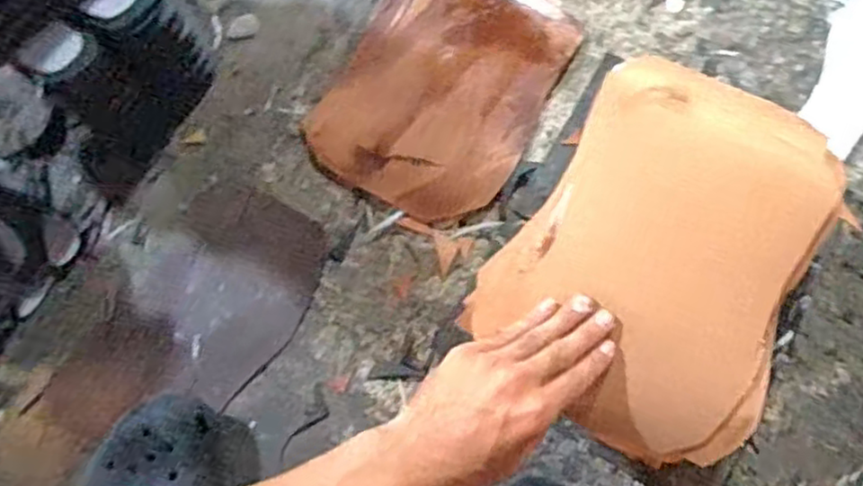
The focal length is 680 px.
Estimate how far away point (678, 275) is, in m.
0.49
